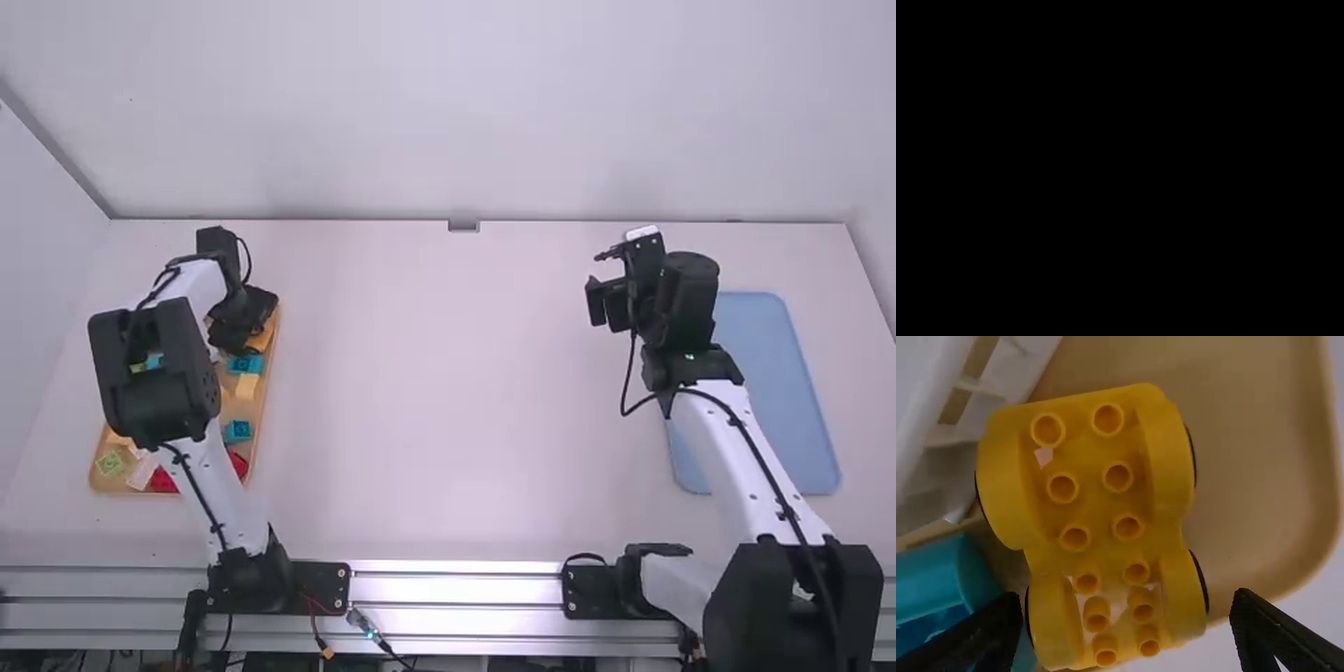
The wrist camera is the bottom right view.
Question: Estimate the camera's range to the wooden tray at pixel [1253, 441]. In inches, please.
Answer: ~4.1 in

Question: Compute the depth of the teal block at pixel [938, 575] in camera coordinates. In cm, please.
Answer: ~8.7 cm

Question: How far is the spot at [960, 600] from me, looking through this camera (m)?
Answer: ~0.087 m

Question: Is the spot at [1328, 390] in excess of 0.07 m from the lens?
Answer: yes

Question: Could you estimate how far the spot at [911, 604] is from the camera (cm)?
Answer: ~8.6 cm

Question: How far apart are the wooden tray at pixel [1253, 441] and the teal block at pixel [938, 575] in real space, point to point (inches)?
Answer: ~4.7 in

